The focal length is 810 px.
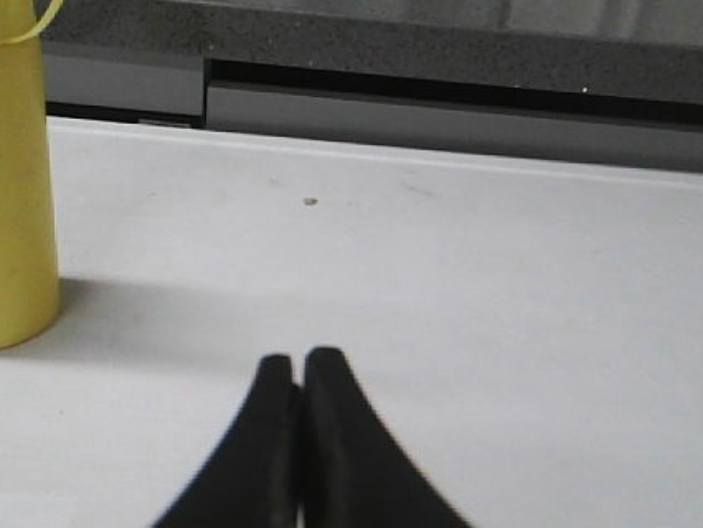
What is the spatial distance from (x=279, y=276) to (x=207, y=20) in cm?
20.2

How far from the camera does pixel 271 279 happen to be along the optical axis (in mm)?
439

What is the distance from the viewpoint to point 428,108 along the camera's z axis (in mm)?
586

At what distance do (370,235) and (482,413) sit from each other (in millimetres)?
150

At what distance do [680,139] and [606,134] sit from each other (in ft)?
0.173

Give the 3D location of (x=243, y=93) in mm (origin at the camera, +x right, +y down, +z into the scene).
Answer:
(-78, -124, 579)

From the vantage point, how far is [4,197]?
326 mm

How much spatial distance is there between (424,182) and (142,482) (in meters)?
0.302

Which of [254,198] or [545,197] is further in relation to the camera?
[545,197]

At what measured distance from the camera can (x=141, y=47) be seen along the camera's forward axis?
54.5cm

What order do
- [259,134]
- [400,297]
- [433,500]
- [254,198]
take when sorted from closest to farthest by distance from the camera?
[433,500] < [400,297] < [254,198] < [259,134]

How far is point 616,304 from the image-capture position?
0.455 m

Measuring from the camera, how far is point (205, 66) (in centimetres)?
57.4

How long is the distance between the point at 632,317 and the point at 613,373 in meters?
0.052

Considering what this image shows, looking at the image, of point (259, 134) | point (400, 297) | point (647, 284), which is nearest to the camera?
point (400, 297)

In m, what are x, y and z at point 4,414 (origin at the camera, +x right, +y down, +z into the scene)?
(-0.143, 0.062, 0.336)

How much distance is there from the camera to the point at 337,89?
1.932 ft

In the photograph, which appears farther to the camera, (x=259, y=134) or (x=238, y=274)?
(x=259, y=134)

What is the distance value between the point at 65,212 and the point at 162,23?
0.152 metres

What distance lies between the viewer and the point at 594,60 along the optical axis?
0.546 m

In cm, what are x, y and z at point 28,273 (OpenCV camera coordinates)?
(-14.3, 0.4, 35.5)

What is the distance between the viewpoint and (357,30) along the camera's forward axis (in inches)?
21.13

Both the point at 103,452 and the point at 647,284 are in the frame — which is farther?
the point at 647,284
